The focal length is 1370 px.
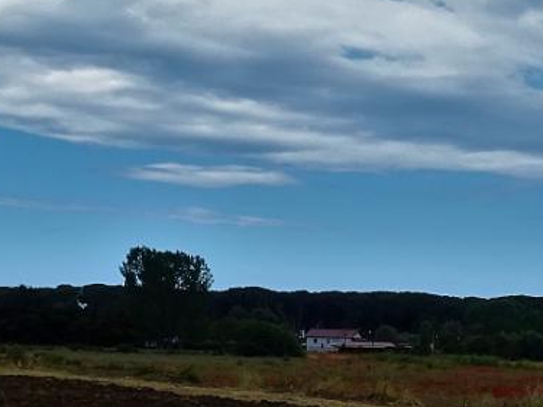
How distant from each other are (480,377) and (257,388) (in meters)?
13.7

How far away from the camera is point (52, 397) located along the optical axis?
32.0 metres

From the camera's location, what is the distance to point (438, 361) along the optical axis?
251ft

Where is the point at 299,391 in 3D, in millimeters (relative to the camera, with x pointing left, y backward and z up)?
(-834, -43102, -5848)

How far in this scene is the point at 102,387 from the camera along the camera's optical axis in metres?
38.4

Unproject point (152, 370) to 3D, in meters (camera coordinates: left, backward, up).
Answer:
(4.69, -54.27, -6.59)

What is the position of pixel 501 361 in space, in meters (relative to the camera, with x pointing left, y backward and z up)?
(-12.59, -77.65, -8.69)

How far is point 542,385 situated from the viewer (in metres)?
42.9

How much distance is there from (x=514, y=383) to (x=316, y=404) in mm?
11994

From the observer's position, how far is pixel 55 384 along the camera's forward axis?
38919mm

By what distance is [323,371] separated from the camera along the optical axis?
192ft

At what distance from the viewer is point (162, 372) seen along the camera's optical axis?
2061 inches

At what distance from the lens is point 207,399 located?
35847 millimetres

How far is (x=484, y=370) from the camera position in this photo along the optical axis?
6492cm
